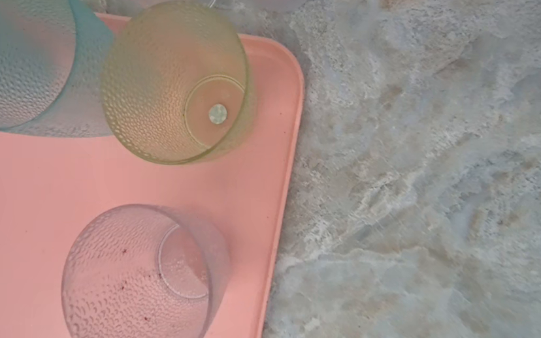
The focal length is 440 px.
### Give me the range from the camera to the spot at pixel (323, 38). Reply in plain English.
30 cm from the camera.

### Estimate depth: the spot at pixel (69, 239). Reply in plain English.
Roughly 32 cm from the viewpoint.

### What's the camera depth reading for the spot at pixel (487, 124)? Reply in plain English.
29 cm.

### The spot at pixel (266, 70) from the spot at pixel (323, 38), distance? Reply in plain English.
It comes to 4 cm.

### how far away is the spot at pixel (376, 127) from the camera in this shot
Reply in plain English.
Roughly 30 cm.

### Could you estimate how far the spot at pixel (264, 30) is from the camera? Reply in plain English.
It's about 31 cm away.

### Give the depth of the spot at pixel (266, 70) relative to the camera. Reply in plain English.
Close to 30 cm.

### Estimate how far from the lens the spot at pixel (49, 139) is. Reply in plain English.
32 cm from the camera.

